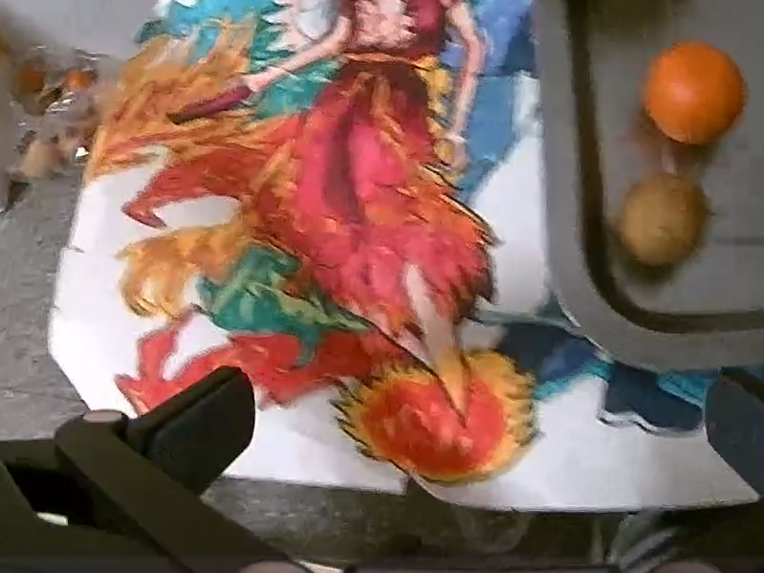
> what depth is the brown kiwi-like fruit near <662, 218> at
20.0 cm
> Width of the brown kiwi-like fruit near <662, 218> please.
2.5 cm
